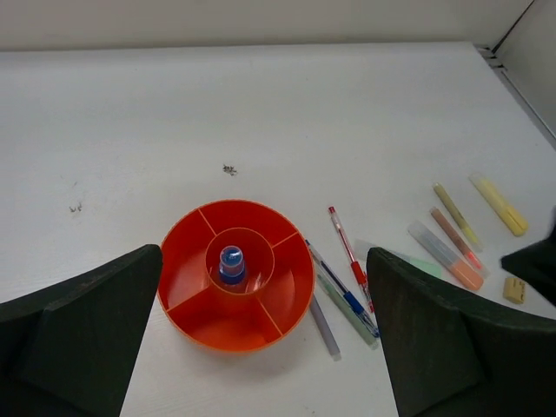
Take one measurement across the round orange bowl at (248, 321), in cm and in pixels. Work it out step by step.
True size ~ 15.3 cm
Edges: (231, 352), (243, 200)
Size in pixels = sqrt((243 - 231)**2 + (352 - 200)**2) = 152 px
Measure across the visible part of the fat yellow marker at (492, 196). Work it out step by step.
True size ~ 11.5 cm
Edges: (474, 174), (524, 232)
Size in pixels = sqrt((524 - 474)**2 + (232 - 174)**2) = 77 px
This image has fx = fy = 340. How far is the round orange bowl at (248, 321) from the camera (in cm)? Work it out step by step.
Depth = focal length * true size / size in pixels = 340 * 15.3 / 152 = 34.2 cm
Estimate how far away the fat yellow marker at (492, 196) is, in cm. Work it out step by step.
Depth = focal length * true size / size in pixels = 340 * 11.5 / 77 = 50.8 cm
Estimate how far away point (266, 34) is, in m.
0.605
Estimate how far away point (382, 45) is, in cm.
68.3
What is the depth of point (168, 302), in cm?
32.3
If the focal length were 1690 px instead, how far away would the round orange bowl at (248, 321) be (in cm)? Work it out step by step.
Depth = focal length * true size / size in pixels = 1690 * 15.3 / 152 = 170.1 cm
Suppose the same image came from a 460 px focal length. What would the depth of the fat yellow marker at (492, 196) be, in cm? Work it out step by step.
Depth = focal length * true size / size in pixels = 460 * 11.5 / 77 = 68.7 cm
